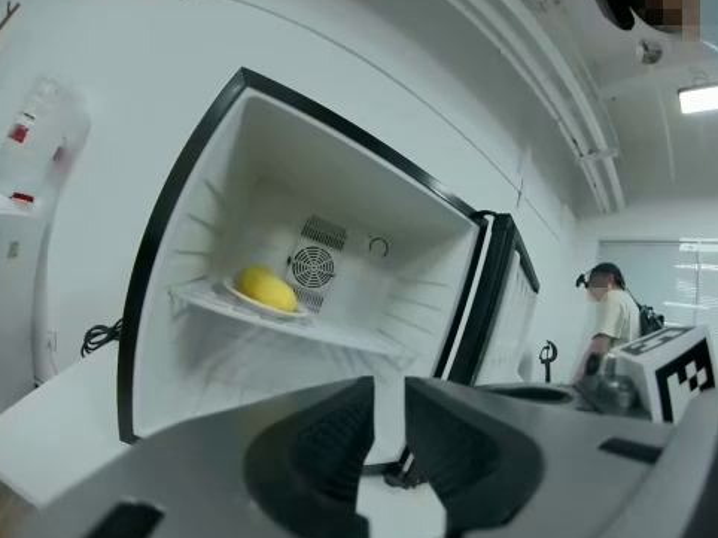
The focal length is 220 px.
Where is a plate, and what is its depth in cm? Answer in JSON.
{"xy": [262, 309], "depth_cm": 25.2}
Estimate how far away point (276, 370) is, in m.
0.40
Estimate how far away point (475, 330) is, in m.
0.31
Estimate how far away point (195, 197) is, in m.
0.19
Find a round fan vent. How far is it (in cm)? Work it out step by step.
Position in the image: (312, 267)
Edge pixels: (303, 247), (322, 285)
Span in pixels = √((322 - 303)² + (285 - 247)²) = 42 px
True span ≈ 8.3 cm
Depth = focal length × true span / span in pixels = 220 × 8.3 / 42 = 43.5 cm
